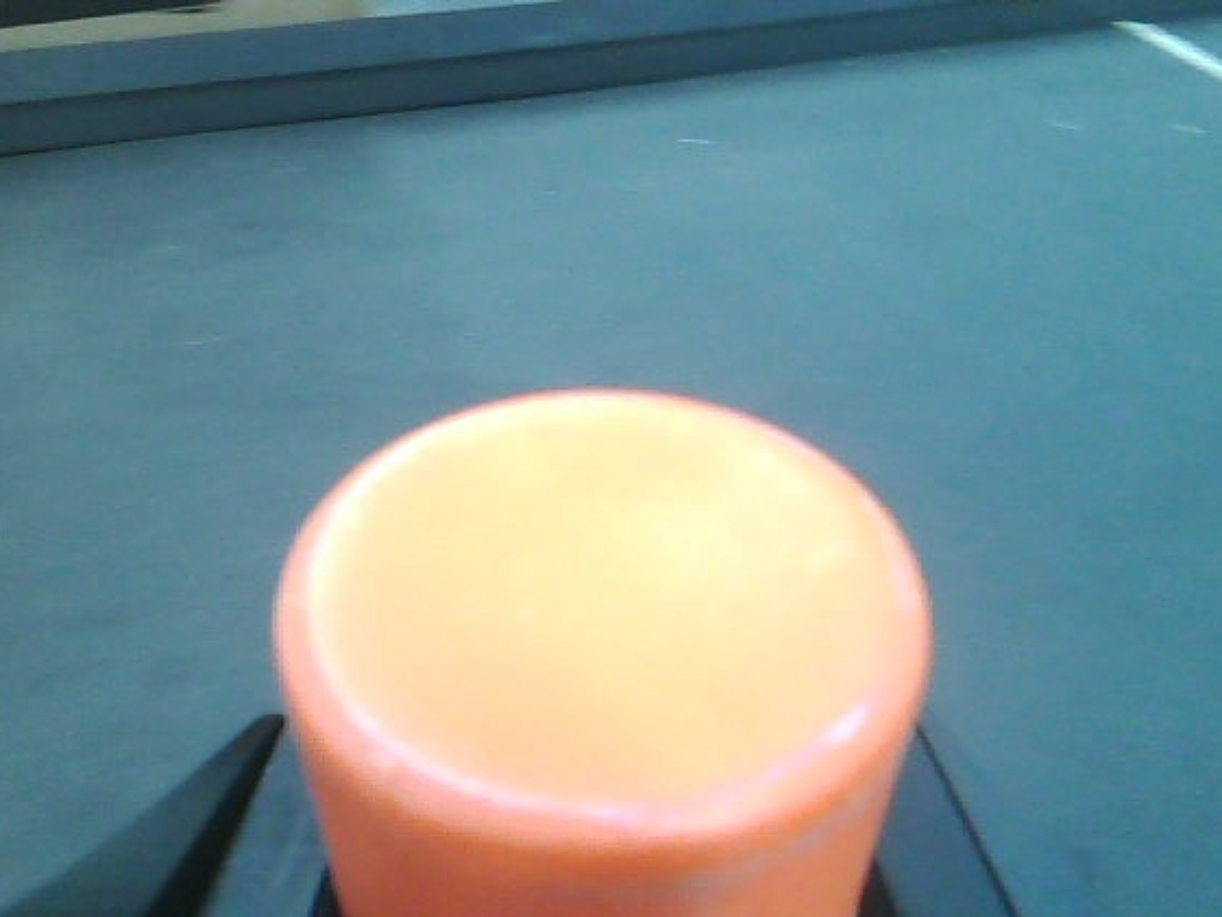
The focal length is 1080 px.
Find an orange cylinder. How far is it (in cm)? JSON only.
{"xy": [606, 637], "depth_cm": 7.9}
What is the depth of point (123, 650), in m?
0.474
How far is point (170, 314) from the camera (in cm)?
67.0
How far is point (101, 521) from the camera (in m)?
0.534
